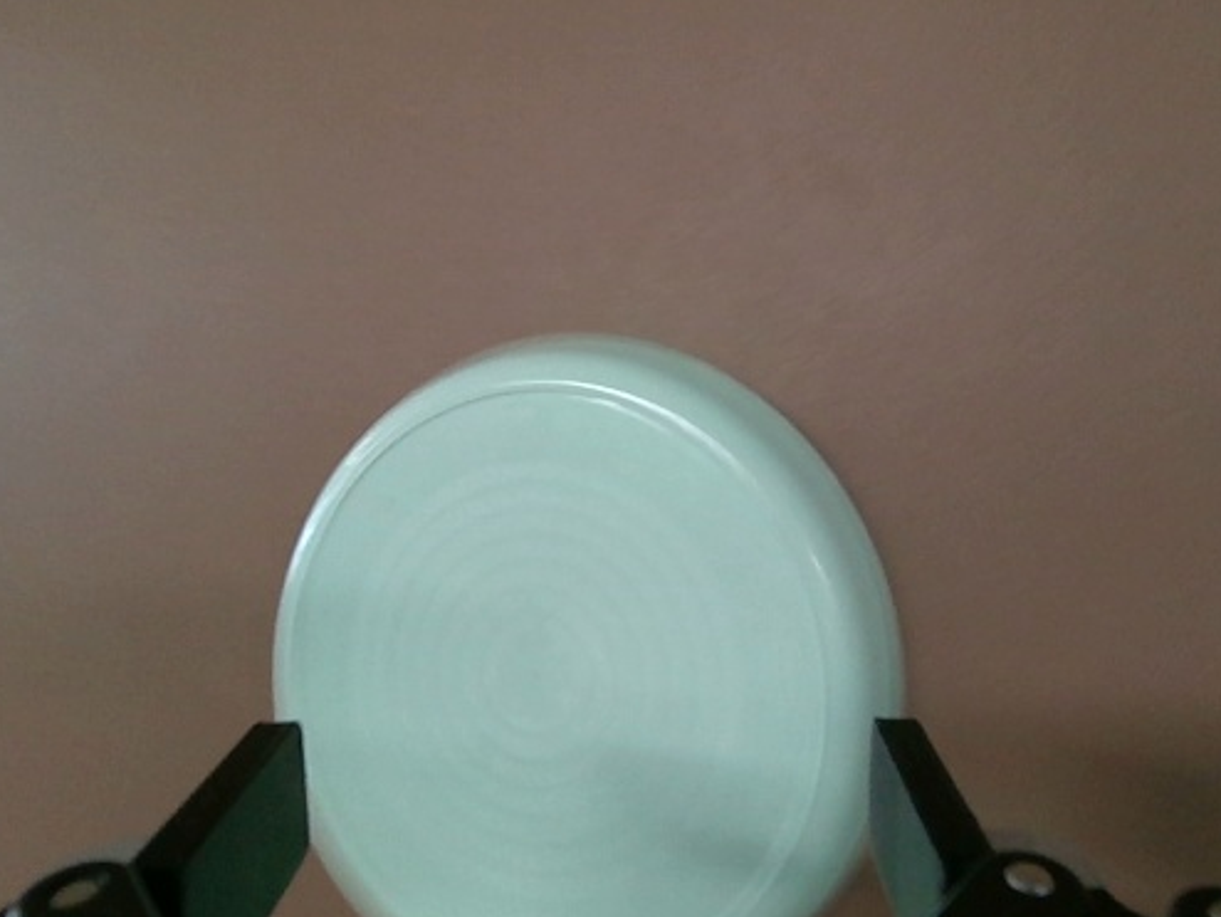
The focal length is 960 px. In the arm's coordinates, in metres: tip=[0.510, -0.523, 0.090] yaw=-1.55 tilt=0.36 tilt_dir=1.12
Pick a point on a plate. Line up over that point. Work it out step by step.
Plate: pixel (584, 836)
Where the gripper would land: (717, 643)
Error right in the image ≈ -0.039 m
Error up in the image ≈ -0.054 m
Image right, in the arm's axes = (cos(yaw), sin(yaw)) = (cos(-1.55), sin(-1.55)) = (0.021, -1.000)
Image up, in the arm's axes = (-sin(yaw), cos(yaw)) = (1.000, 0.021)
Move = error right × image right + error up × image up = -0.039 × (0.021, -1.000) + (-0.054) × (1.000, 0.021) = (-0.055, 0.038) m
Target = tip + move = (0.510, -0.523) + (-0.055, 0.038) = (0.455, -0.485) m
Distance to move = √((-0.055)² + 0.038²) = 0.067 m
Already lined up (within 0.02 m)? 0.067 ≥ 0.02, so no
